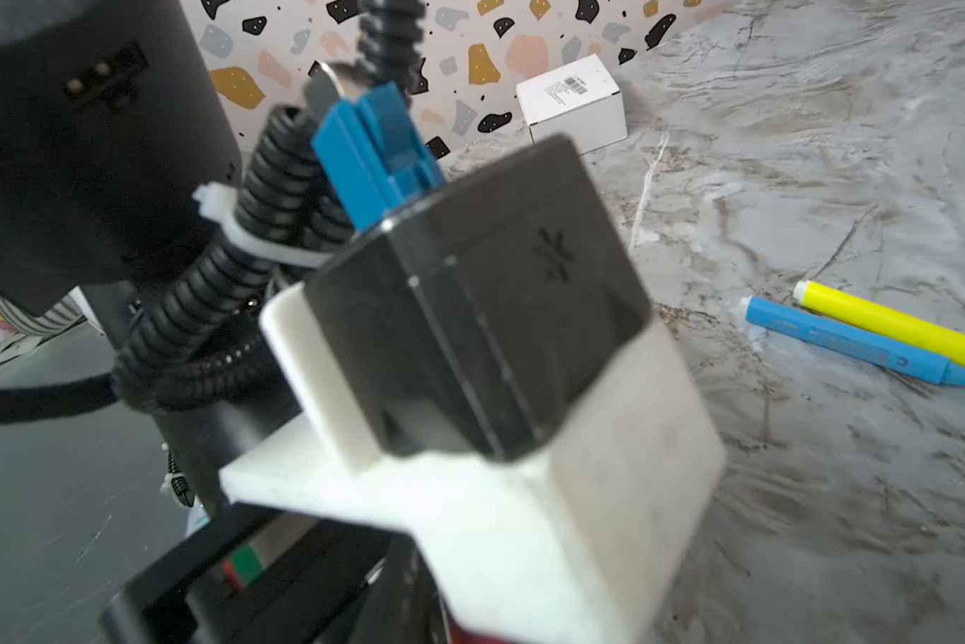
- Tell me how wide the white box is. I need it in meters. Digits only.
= 0.091
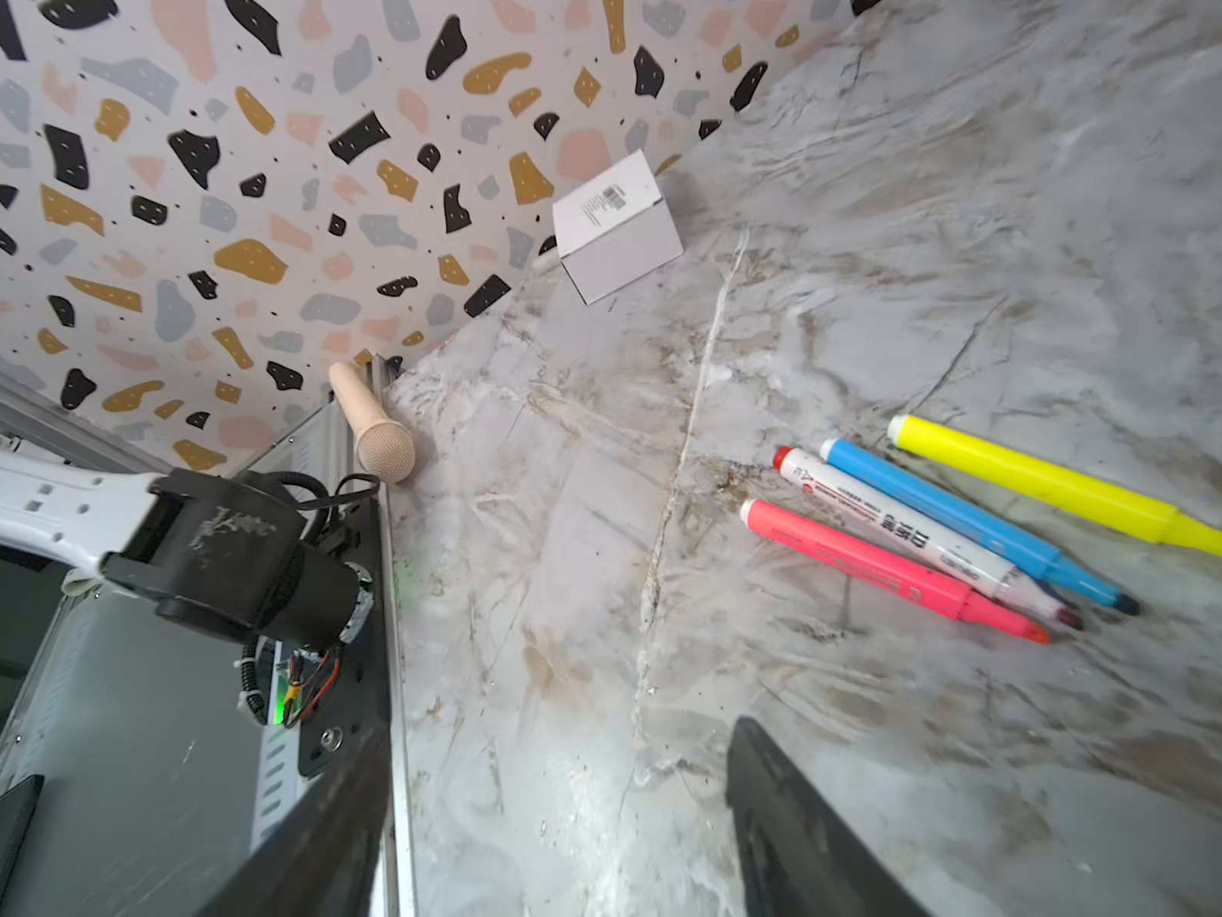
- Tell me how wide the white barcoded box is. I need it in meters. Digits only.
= 0.089
